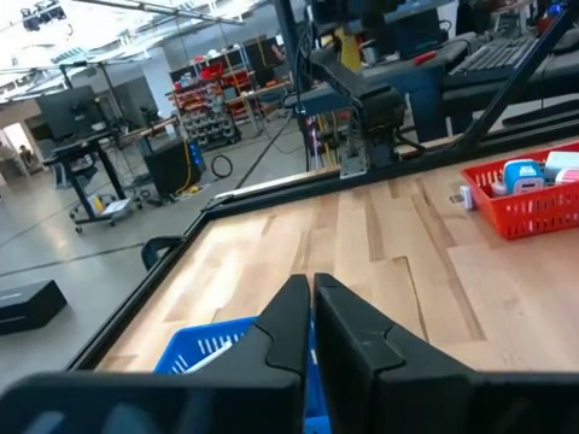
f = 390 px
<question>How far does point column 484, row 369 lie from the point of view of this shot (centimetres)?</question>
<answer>29.3</answer>
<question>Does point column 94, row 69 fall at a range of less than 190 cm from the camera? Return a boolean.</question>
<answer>False</answer>
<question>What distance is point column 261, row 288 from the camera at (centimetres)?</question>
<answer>49.4</answer>
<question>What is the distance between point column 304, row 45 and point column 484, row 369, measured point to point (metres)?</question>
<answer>0.719</answer>
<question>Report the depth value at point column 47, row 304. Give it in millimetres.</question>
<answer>2547</answer>
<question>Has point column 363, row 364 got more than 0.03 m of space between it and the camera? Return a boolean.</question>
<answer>True</answer>
